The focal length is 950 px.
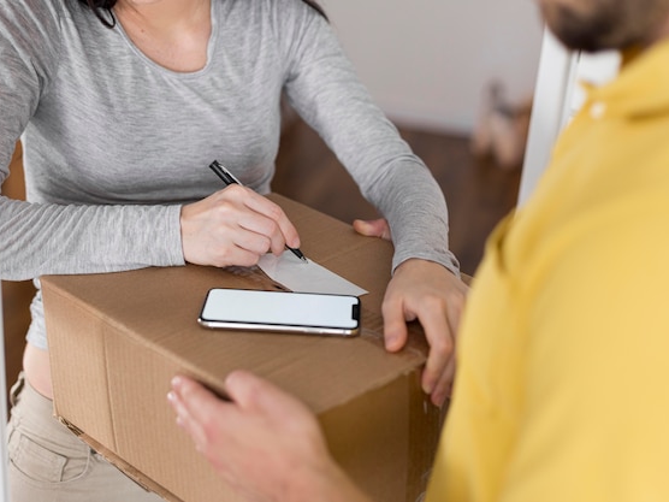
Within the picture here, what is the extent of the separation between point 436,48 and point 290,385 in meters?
3.11

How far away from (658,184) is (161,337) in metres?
0.47

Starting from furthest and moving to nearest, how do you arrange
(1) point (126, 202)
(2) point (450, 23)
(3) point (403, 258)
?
(2) point (450, 23) → (1) point (126, 202) → (3) point (403, 258)

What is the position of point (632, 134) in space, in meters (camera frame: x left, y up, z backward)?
(-0.17, 0.07, -0.54)

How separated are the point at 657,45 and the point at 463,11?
321cm

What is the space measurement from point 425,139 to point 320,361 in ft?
9.62

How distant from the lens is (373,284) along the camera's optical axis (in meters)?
0.98

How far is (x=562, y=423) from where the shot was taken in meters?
0.51

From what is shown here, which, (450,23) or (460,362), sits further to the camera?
(450,23)

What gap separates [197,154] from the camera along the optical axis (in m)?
1.22

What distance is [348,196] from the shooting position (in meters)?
3.19

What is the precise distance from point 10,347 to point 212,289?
136 cm

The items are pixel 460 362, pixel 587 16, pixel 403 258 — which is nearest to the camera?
pixel 587 16

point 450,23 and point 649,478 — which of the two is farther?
point 450,23

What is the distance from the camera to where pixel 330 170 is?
3381 millimetres

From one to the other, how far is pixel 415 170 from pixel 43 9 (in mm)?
493

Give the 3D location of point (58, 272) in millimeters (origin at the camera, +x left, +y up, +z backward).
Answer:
(275, -22, -943)

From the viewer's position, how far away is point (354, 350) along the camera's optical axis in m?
0.84

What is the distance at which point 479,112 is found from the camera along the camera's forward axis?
375 cm

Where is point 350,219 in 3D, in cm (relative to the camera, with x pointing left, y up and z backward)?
(-5, 10, -302)

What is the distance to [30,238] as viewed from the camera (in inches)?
39.7

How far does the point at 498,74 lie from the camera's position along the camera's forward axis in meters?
3.69

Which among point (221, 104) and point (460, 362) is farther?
point (221, 104)
